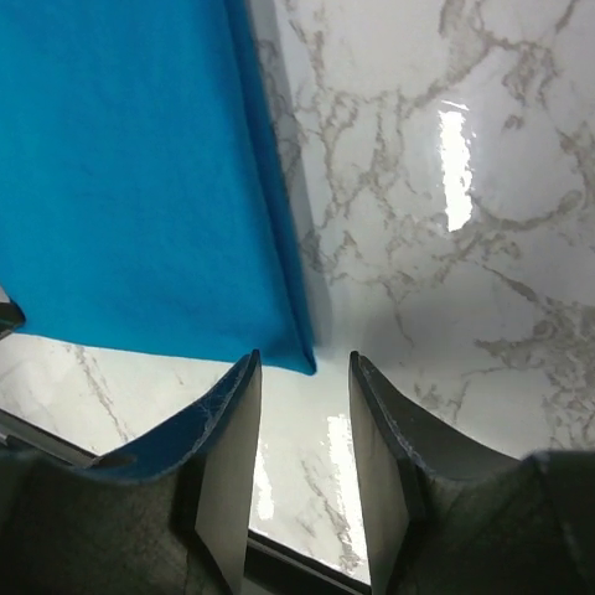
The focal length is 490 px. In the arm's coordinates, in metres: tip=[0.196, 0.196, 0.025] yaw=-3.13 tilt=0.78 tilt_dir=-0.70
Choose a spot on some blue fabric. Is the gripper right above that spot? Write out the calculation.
Blue fabric: at (102, 127)
Where the gripper would land: (331, 348)
Offset right in the image ≈ -0.099 m
Offset up in the image ≈ 0.067 m
Image right, in the arm's axes = (cos(yaw), sin(yaw)) = (cos(-3.13), sin(-3.13)) = (-1.000, -0.012)
Image up, in the arm's axes = (-sin(yaw), cos(yaw)) = (0.012, -1.000)
Move = offset right * image right + offset up * image up = -0.099 * (-1.000, -0.012) + 0.067 * (0.012, -1.000) = (0.100, -0.066) m
Goal = tip + move = (0.196, 0.196) + (0.100, -0.066) = (0.296, 0.130) m
Length of the move = sqrt(0.100^2 + (-0.066)^2) = 0.120 m
Lined up (within 0.02 m)? 0.120 >= 0.02, so no
